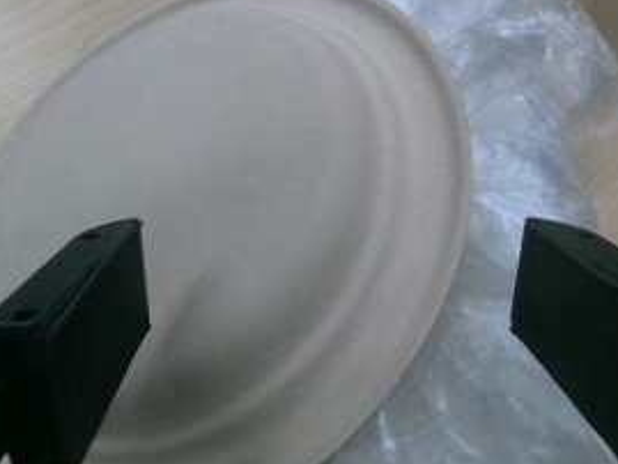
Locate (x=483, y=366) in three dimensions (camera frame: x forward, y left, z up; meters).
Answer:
(0.116, -0.040, -0.031)

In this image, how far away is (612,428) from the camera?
0.239ft

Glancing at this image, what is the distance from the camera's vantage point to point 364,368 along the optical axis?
9.1 cm

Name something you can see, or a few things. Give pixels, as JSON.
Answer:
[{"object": "round beige paper plate", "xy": [230, 223]}, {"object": "crumpled clear plastic bag", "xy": [506, 145]}]

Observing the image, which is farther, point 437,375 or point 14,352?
point 437,375

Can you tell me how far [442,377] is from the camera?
11.6 cm

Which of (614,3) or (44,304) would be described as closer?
(44,304)

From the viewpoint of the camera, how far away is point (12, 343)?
62mm

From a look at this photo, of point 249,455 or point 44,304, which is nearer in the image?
point 44,304

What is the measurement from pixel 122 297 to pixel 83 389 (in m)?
0.018

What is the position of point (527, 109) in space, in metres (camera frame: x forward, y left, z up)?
(0.143, -0.063, 0.035)

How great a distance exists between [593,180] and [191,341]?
17.9cm

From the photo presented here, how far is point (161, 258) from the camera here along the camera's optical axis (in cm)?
11.9

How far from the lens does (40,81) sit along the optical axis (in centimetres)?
21.7

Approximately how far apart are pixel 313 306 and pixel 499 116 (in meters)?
0.082

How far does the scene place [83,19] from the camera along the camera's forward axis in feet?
0.785

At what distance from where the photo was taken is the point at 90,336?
2.94 inches

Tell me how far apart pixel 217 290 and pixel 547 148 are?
97 millimetres
